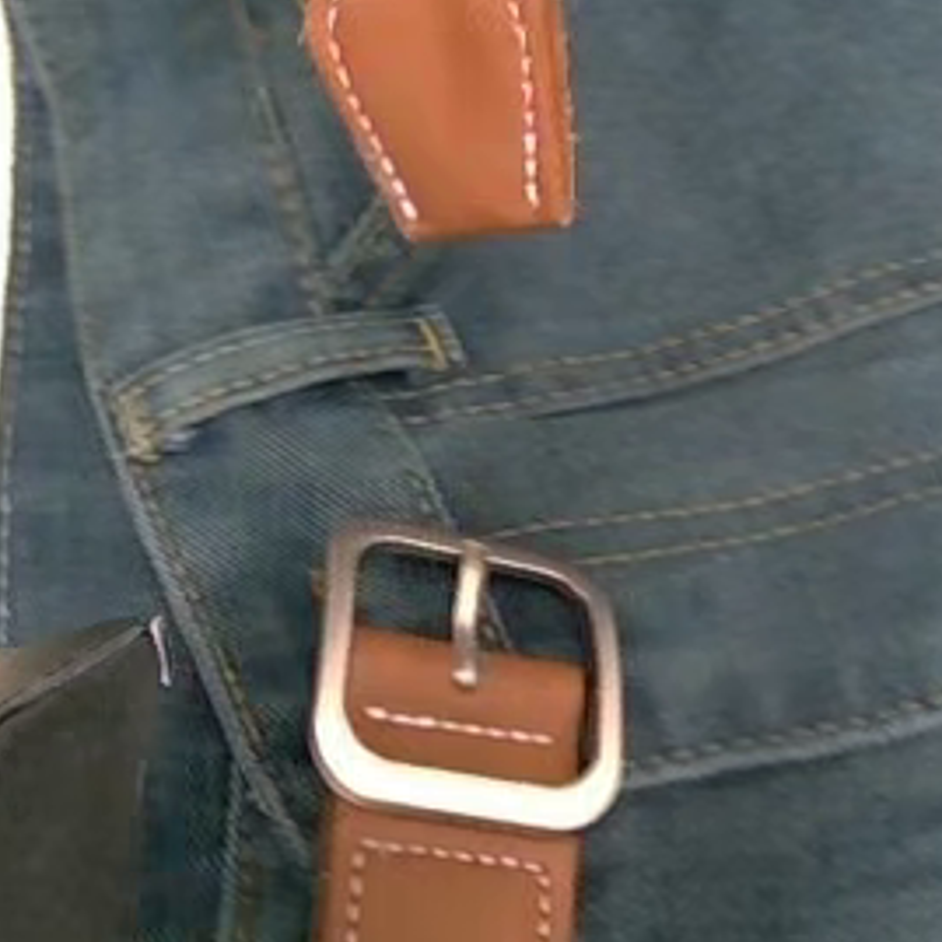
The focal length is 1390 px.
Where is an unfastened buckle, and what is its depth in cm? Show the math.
Position in the image: (372, 779)
Edge pixels: (321, 655), (622, 700)
Apparent size = √((622 − 321)² + (700 − 655)²) = 304 px
Physical size ≈ 3.5 cm
Distance from the camera = focal length × physical size / apparent size = 1390 × 3.5 / 304 = 16.0 cm
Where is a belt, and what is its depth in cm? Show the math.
Position in the image: (474, 761)
Edge pixels: (321, 896), (573, 914)
Apparent size = √((573 − 321)² + (914 − 896)²) = 253 px
Physical size ≈ 2.7 cm
Distance from the camera = focal length × physical size / apparent size = 1390 × 2.7 / 253 = 14.8 cm
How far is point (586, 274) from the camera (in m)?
0.20
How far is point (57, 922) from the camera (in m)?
0.08
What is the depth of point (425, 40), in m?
0.13
